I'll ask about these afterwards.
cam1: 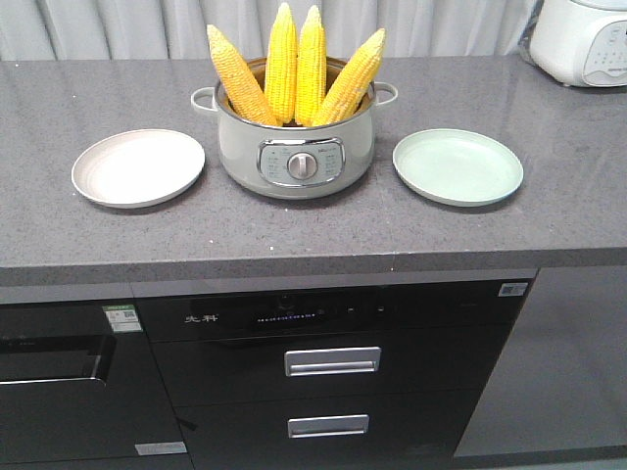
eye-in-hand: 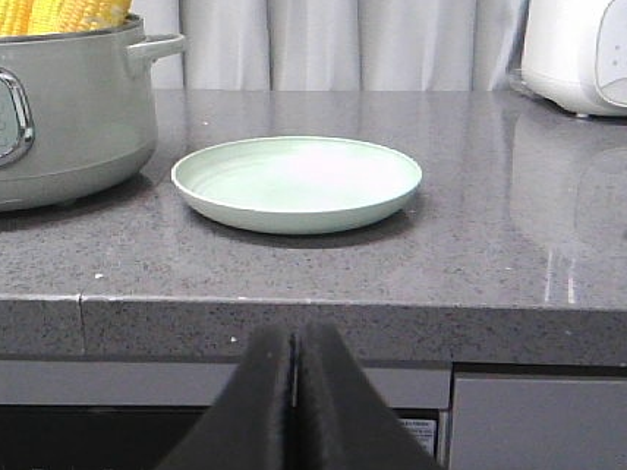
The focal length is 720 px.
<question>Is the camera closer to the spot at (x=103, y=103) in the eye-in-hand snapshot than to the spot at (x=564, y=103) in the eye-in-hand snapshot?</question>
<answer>yes</answer>
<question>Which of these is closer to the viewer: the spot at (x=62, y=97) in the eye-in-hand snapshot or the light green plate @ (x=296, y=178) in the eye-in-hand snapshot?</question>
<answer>the spot at (x=62, y=97) in the eye-in-hand snapshot</answer>
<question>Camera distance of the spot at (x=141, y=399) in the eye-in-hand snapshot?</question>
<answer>473 mm</answer>
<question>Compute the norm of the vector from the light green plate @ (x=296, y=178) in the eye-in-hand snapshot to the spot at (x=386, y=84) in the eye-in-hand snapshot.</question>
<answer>461 mm</answer>
